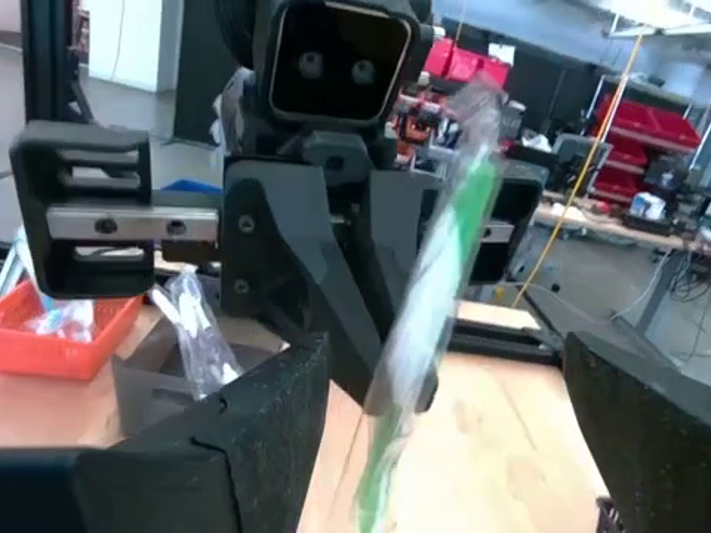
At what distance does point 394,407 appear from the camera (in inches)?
4.18

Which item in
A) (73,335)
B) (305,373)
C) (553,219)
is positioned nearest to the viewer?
(305,373)

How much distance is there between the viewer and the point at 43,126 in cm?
14.9

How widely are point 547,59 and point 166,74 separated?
3815 mm

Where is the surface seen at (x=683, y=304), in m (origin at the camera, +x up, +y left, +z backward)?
(-0.305, -2.650, -3.596)

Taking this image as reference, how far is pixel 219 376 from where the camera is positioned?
19.28 inches

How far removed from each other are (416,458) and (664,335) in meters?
3.238

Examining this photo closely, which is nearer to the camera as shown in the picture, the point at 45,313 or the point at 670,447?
the point at 670,447

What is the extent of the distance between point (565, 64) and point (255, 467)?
17.864 ft

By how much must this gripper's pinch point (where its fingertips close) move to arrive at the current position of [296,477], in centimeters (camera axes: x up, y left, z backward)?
(-1.7, 3.1, 2.4)

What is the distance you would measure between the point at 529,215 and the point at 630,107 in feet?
17.353

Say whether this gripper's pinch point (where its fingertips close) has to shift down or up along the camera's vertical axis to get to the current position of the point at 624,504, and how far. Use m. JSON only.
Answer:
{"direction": "down", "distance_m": 0.022}

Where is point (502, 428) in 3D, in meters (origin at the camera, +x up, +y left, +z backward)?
(-0.198, -0.180, -0.565)

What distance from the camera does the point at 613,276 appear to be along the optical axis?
3.993m

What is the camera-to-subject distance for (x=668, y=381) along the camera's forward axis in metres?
0.073

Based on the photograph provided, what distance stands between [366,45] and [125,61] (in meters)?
5.617

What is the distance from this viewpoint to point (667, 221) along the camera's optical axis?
97.59 inches

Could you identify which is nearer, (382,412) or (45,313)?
(382,412)

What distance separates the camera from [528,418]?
1.943ft

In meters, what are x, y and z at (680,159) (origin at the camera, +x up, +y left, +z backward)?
(1.080, -3.261, -4.475)

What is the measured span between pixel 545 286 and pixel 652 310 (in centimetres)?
76.1

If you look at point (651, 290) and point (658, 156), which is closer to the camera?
point (651, 290)

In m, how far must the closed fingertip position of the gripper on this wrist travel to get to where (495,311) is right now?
0.782

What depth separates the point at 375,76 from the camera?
0.175m

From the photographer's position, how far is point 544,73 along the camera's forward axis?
467.2 centimetres

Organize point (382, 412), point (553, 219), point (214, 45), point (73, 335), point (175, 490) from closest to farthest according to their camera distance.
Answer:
point (175, 490), point (382, 412), point (73, 335), point (553, 219), point (214, 45)

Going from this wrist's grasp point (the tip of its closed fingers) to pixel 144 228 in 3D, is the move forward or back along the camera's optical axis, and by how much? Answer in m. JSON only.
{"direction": "forward", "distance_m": 0.056}
